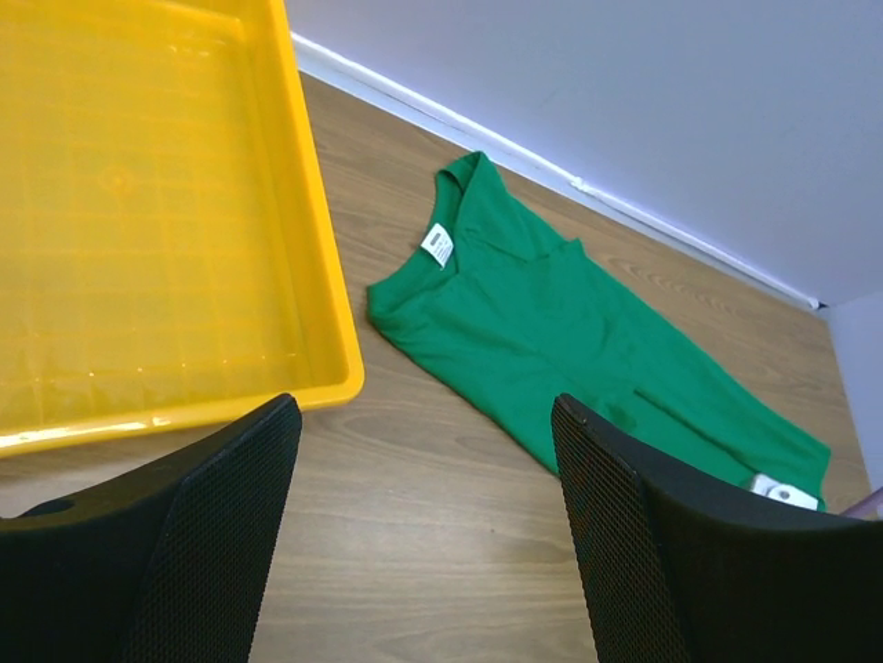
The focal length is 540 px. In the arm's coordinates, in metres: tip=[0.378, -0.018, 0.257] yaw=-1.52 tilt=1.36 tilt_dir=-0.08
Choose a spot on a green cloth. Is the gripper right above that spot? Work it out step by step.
Green cloth: pixel (522, 323)
Where the gripper would land: (242, 504)
Error right in the image ≈ 0.226 m
Error up in the image ≈ 0.178 m
Image right, in the arm's axes = (cos(yaw), sin(yaw)) = (cos(-1.52), sin(-1.52)) = (0.051, -0.999)
Image up, in the arm's axes = (-sin(yaw), cos(yaw)) = (0.999, 0.051)
Move = error right × image right + error up × image up = 0.226 × (0.051, -0.999) + 0.178 × (0.999, 0.051) = (0.189, -0.217) m
Goal = tip + move = (0.378, -0.018) + (0.189, -0.217) = (0.567, -0.235) m
Distance to move = √(0.189² + (-0.217)²) = 0.288 m
Lined up (within 0.02 m)? 0.288 ≥ 0.02, so no
